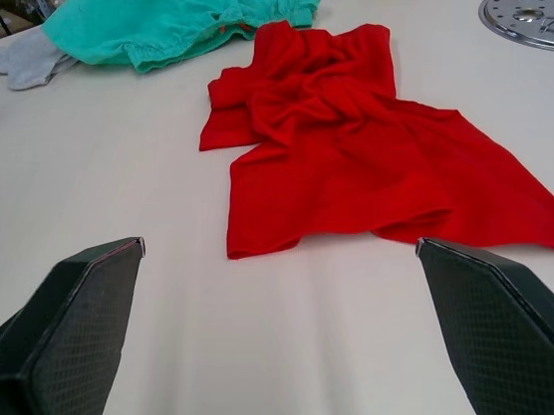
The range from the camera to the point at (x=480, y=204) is 25.6 cm.
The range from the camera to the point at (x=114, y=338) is 8.1 cm.
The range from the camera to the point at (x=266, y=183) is 29.6 cm.
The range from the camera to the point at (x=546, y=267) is 22.2 cm.
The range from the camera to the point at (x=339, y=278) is 23.4 cm.
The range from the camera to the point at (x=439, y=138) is 31.0 cm.
